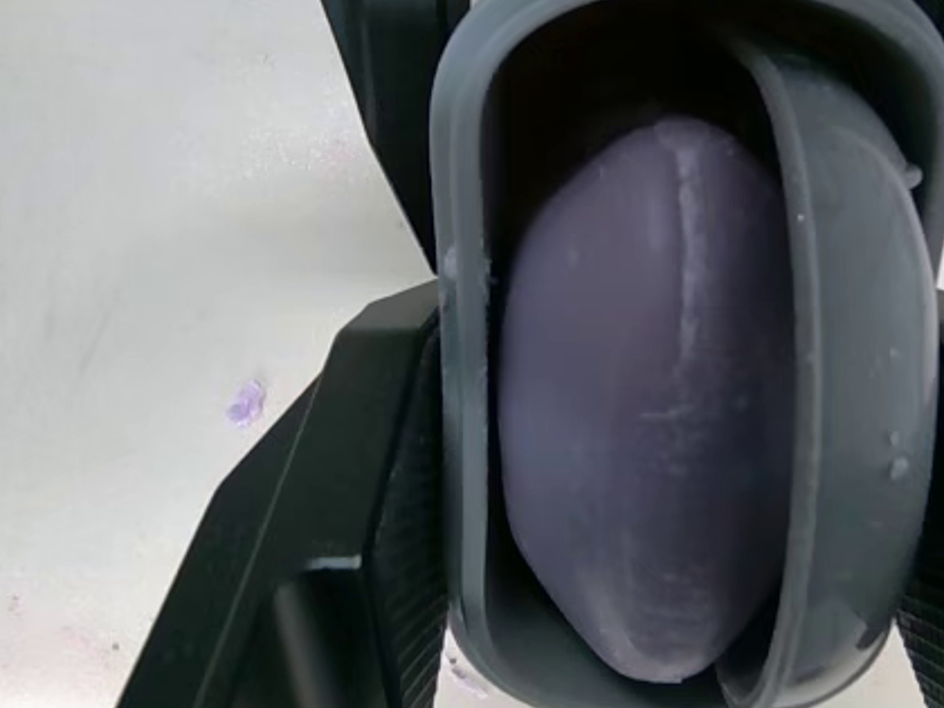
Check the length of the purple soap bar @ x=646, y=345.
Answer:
approximately 4.1 cm
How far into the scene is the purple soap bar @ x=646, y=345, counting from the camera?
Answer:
approximately 5.7 cm
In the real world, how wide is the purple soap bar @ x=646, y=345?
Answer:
approximately 2.1 cm
